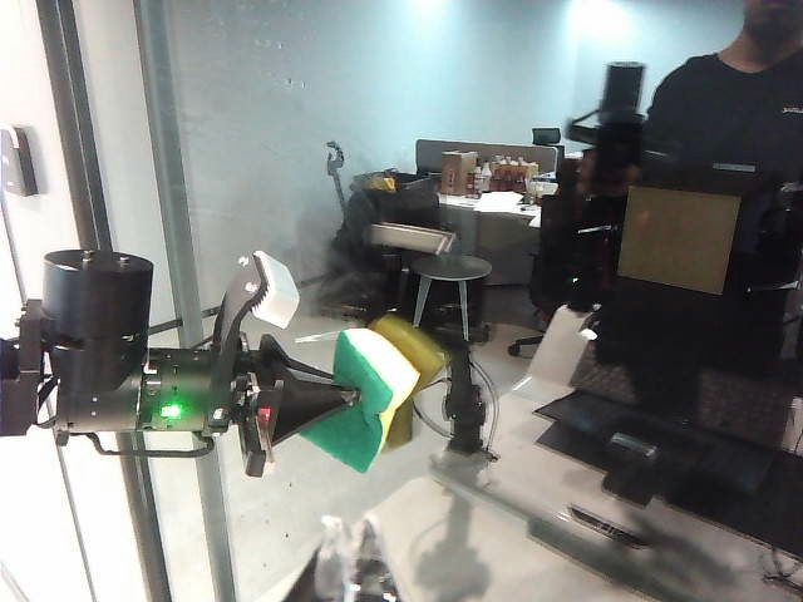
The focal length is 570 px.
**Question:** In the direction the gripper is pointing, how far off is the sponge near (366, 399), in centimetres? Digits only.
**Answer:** 27.2

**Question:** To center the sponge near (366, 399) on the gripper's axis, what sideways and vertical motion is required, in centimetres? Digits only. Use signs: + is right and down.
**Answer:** [-2.9, 21.5]

